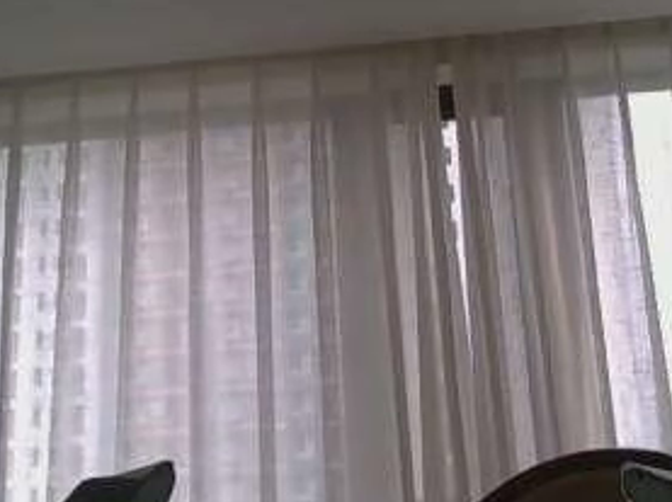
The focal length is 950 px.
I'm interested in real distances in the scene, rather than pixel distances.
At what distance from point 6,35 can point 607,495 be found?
1925mm

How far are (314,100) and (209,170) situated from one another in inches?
15.01

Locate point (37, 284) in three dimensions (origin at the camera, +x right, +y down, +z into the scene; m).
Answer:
(-0.888, 0.101, 2.836)

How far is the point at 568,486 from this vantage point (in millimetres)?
1903

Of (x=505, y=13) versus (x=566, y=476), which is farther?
(x=505, y=13)

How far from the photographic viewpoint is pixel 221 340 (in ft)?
8.937

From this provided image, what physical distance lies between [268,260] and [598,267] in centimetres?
94.6

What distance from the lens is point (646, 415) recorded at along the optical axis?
2.550 metres

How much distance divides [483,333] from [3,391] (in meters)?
1.394

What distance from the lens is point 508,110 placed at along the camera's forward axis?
284.7 centimetres

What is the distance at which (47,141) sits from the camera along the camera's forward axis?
9.728 ft

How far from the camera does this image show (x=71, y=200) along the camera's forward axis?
2.892 metres

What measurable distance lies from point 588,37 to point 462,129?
0.485 m

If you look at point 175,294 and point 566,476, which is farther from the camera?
point 175,294

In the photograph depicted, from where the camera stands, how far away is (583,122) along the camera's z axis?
110.60 inches

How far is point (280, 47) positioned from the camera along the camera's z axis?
9.050 feet

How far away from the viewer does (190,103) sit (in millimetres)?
2945

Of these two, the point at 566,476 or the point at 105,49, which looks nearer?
the point at 566,476

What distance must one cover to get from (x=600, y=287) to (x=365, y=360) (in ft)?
2.281

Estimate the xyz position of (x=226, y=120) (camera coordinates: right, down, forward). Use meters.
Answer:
(-0.333, -0.401, 2.915)

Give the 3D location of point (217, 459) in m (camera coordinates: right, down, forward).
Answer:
(-0.329, 0.579, 2.631)
